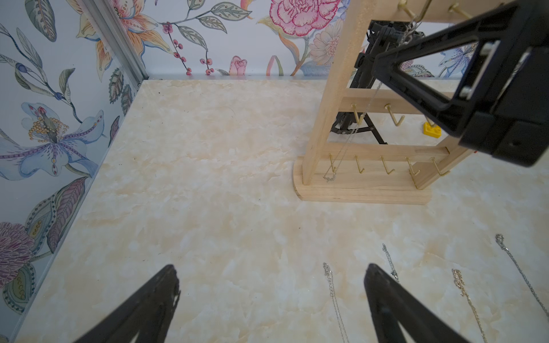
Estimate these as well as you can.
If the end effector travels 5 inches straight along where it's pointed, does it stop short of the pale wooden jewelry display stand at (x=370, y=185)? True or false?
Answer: true
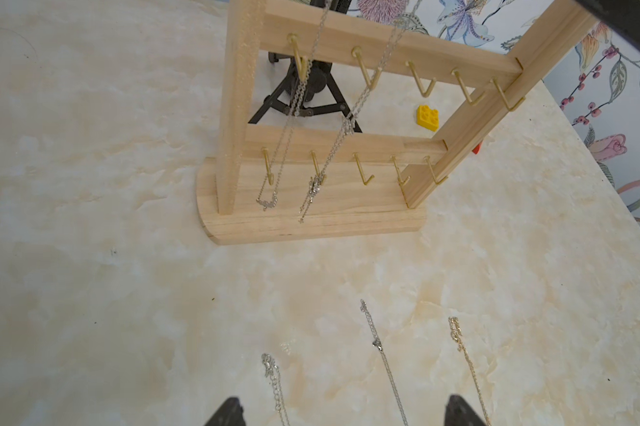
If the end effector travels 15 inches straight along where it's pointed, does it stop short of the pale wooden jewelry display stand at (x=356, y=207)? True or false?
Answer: false
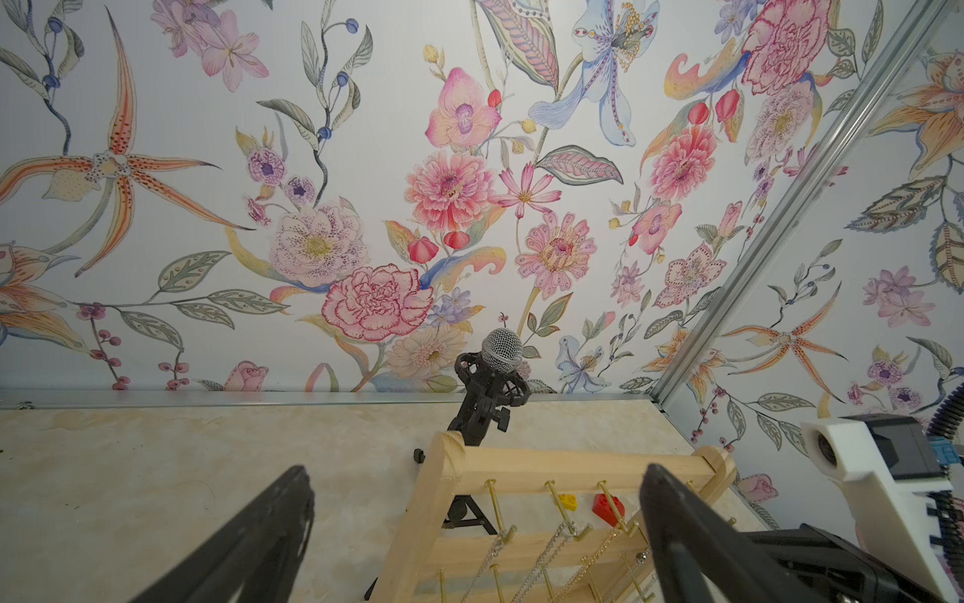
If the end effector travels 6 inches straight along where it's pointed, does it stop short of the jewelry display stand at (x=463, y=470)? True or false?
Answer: false
